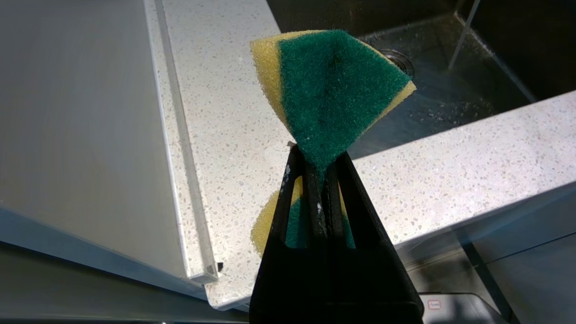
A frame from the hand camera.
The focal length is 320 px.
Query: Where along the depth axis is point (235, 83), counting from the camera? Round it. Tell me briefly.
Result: I'd say 16 in.
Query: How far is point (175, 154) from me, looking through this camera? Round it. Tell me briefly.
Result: It's about 13 in away.
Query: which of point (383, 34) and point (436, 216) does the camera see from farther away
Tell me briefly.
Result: Point (383, 34).
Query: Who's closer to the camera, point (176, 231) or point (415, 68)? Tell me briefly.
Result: The nearer one is point (176, 231).
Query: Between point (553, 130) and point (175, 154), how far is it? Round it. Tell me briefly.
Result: About 16 in apart.
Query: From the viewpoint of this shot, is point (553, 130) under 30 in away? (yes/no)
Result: yes
